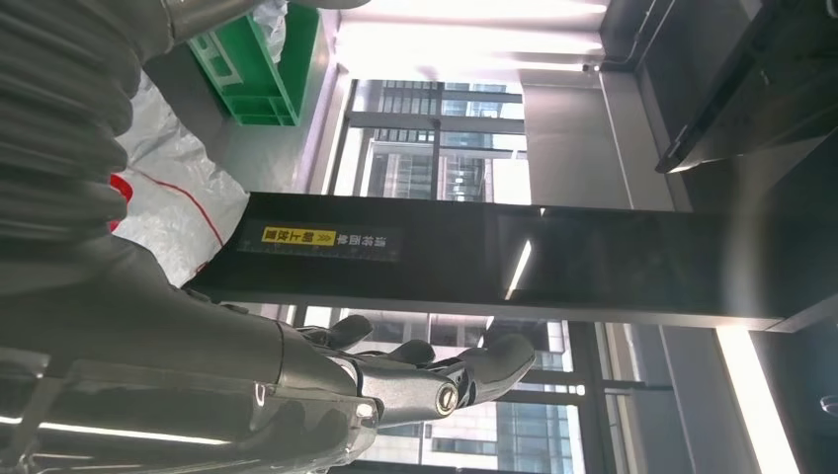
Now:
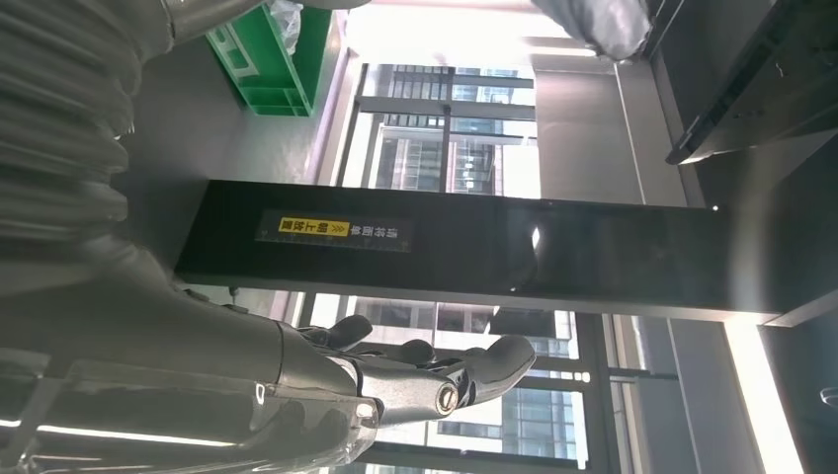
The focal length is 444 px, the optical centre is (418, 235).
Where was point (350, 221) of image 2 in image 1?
[336, 230]
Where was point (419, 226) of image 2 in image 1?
[408, 235]
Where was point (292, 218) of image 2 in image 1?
[275, 228]
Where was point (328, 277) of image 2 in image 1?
[316, 289]
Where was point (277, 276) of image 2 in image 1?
[262, 289]
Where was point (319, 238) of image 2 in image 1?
[305, 248]
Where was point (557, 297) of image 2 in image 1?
[551, 305]
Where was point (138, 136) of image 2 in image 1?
hidden
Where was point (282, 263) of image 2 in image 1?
[266, 274]
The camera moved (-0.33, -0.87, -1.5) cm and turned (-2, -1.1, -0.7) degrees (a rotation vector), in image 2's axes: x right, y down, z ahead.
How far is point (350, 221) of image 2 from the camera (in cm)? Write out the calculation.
Same point in image 1: (336, 230)
Lens distortion: small
With the camera's turn undone = (336, 230) rotated by (2, 1.1, 0.7) degrees = (345, 214)
Disparity in y = 214 - 221 = -7 px, too small to triangulate
Depth by eye: about 56.7 cm
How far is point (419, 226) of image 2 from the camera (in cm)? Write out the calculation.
Same point in image 1: (408, 235)
Lens distortion: small
With the camera's turn undone = (408, 235) rotated by (2, 1.1, 0.7) degrees = (417, 219)
Disparity in y = 219 - 226 = -7 px, too small to triangulate
Depth by eye: about 56.3 cm
